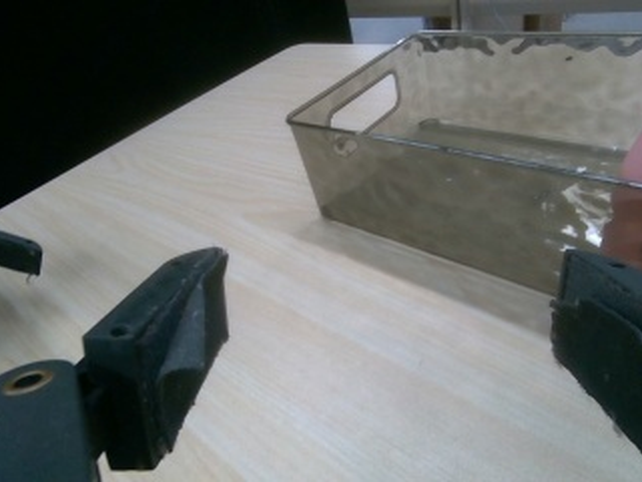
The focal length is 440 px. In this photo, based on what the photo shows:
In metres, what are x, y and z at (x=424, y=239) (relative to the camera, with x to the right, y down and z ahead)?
(0.061, -0.001, 0.252)

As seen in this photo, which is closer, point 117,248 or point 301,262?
point 301,262

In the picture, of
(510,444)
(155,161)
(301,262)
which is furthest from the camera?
(155,161)

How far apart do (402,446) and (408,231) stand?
121mm

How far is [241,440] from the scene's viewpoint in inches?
7.99

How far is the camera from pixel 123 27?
1.001 metres

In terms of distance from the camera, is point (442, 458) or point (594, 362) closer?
point (594, 362)

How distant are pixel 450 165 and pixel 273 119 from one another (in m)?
0.313

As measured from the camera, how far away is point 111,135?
3.337 feet

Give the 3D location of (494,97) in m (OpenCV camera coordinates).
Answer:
(0.134, -0.111, 0.328)

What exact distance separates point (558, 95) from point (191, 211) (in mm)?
295

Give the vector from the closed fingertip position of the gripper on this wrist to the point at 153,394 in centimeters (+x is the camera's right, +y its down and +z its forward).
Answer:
(-4.2, 1.7, -4.2)

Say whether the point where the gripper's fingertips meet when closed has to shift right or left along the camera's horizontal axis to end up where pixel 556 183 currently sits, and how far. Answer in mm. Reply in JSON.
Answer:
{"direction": "right", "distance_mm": 79}

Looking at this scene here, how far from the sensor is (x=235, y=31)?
4.188 ft

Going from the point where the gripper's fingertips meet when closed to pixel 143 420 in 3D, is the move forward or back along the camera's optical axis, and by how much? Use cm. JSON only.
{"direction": "back", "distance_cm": 4.3}

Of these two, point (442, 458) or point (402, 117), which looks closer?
point (442, 458)

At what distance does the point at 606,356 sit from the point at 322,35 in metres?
1.575

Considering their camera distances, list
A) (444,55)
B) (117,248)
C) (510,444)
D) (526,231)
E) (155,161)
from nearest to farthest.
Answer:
1. (510,444)
2. (526,231)
3. (444,55)
4. (117,248)
5. (155,161)

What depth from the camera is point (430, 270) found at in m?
0.250

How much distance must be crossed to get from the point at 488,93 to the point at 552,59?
54 mm

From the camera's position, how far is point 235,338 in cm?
25.1

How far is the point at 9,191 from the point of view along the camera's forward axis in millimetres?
871

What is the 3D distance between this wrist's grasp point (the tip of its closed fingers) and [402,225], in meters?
0.150

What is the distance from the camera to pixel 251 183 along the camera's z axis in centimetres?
38.3

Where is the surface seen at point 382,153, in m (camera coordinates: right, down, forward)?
(0.032, -0.046, 0.228)

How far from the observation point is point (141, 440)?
0.069 meters

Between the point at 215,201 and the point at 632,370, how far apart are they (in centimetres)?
34.0
